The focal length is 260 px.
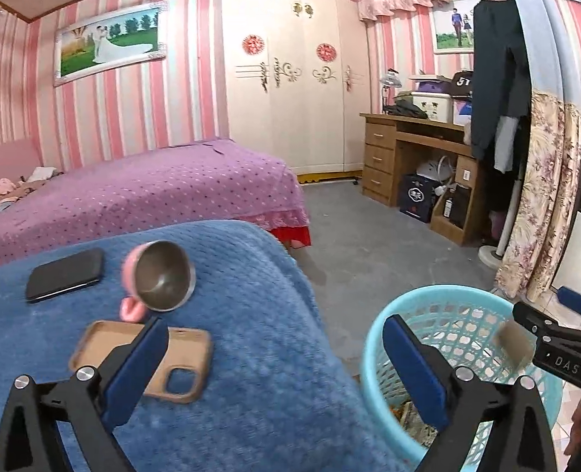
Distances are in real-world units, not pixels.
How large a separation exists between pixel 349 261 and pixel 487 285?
0.771 meters

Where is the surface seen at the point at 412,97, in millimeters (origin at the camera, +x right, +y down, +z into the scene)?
(1049, -1181, 1842)

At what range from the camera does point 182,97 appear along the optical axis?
93.38 inches

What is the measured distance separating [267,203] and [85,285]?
0.816 metres

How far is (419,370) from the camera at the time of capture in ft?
0.244

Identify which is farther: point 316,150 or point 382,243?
point 316,150

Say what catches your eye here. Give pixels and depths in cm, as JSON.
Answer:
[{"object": "blanket", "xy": [256, 273], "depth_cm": 33.1}]

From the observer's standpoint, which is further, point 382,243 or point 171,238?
point 382,243

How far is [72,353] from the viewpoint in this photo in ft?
0.618

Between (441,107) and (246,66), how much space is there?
1.668m

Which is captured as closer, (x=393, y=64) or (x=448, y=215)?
(x=448, y=215)

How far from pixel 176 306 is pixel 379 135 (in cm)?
208.7

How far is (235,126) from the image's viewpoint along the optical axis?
7.110ft

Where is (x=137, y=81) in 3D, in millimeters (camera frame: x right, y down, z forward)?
(-1579, -1668, 2075)

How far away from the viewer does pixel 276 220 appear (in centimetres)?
108.5

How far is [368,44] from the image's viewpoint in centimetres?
230.4

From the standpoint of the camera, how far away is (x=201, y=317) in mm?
250

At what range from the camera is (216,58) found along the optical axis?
2.316 meters
